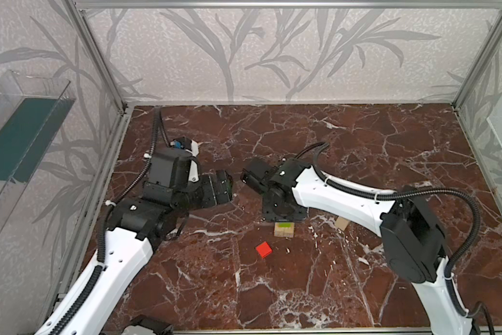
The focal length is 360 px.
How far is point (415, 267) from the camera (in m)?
0.527
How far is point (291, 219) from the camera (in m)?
0.820
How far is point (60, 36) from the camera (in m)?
0.951
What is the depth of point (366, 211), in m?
0.558
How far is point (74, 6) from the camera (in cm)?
95.6
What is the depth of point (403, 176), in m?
1.059
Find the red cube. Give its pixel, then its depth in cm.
(264, 248), 90.3 cm
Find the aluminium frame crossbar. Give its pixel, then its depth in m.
(81, 1), 0.955 m
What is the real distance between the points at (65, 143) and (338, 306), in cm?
83.0
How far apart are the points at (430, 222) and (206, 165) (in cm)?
69.8
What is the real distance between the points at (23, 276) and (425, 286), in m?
0.851
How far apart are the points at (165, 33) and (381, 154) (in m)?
0.759
